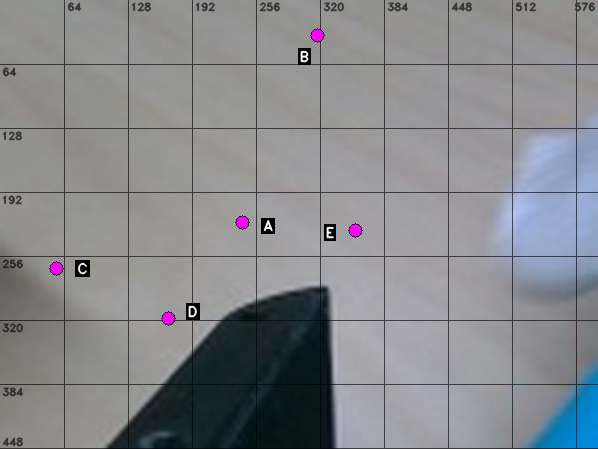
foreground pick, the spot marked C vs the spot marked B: the spot marked C
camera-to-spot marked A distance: 10 inches
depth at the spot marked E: 10 inches
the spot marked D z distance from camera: 9 inches
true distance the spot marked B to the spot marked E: 4 inches
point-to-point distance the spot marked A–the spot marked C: 2 inches
